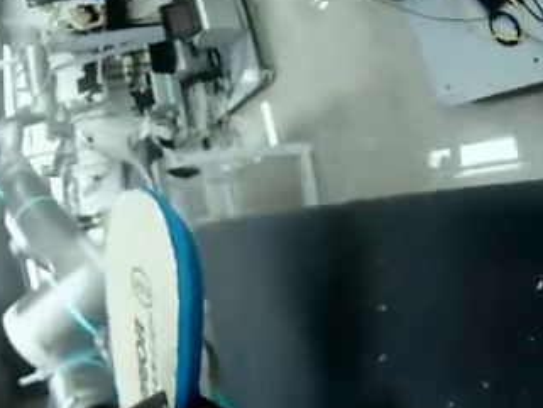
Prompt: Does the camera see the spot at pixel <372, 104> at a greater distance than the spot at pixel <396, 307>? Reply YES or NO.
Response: YES.

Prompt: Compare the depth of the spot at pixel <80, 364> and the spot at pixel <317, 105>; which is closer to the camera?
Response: spot at pixel <80, 364>

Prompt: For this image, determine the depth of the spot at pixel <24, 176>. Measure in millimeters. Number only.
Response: 492

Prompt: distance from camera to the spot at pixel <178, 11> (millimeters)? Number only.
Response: 1644

